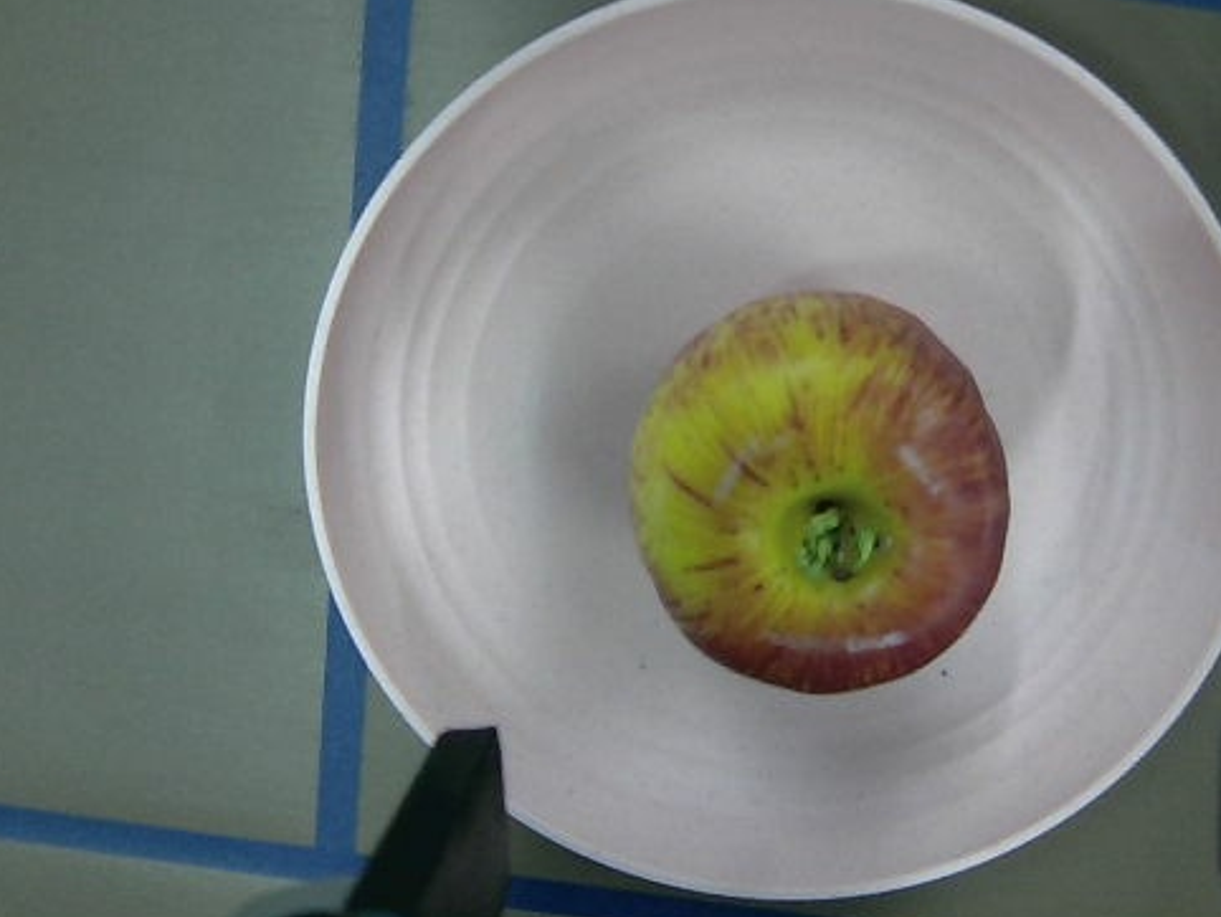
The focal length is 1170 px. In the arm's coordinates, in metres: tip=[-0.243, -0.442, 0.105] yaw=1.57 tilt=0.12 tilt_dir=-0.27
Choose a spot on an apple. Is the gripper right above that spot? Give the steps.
Apple: at (822, 492)
Where the gripper would land: (842, 625)
Error right in the picture ≈ -0.004 m
Error up in the picture ≈ 0.022 m
Picture right, in the arm's axes = (cos(yaw), sin(yaw)) = (cos(1.57), sin(1.57)) = (0.001, 1.000)
Picture up, in the arm's axes = (-sin(yaw), cos(yaw)) = (-1.000, 0.001)
Move = error right * picture right + error up * picture up = -0.004 * (0.001, 1.000) + 0.022 * (-1.000, 0.001) = (-0.022, -0.004) m
Target = tip + move = (-0.243, -0.442) + (-0.022, -0.004) = (-0.265, -0.446) m
Length of the move = sqrt((-0.022)^2 + (-0.004)^2) = 0.022 m
Lined up (within 0.02 m)? 0.022 >= 0.02, so no
